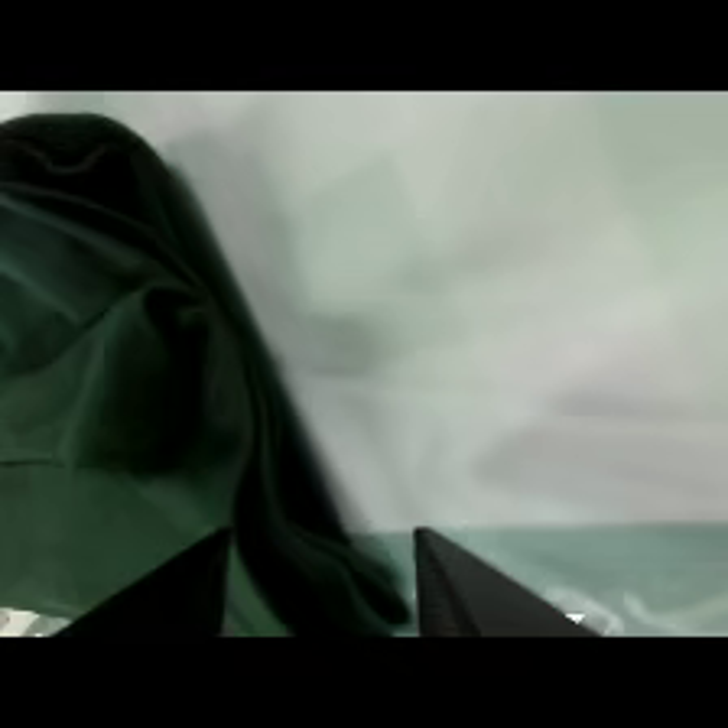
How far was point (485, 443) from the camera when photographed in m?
0.171

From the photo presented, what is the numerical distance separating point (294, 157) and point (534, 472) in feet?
0.300

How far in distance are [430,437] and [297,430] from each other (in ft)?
0.154

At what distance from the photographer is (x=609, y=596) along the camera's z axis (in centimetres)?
16.4

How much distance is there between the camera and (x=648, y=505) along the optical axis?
149 millimetres

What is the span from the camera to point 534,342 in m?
0.151

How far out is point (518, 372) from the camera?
0.156 metres

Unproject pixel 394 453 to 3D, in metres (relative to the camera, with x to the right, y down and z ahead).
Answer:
(0.020, 0.013, 0.193)

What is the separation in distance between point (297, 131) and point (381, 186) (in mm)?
26

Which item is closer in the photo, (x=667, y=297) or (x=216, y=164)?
(x=667, y=297)

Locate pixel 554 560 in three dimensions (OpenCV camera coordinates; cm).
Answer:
(5.5, 3.6, 17.2)

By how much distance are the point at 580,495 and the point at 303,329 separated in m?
0.081

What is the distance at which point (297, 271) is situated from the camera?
0.190m

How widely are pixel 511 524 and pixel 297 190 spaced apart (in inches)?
3.72

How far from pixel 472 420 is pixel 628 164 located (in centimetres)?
6.6

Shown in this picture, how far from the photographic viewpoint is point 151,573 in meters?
0.159

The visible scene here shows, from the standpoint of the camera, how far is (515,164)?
0.451 ft

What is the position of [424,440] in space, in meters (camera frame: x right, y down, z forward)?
(0.027, 0.009, 0.184)

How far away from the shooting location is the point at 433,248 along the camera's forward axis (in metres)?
0.158

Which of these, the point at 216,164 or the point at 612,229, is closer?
the point at 612,229
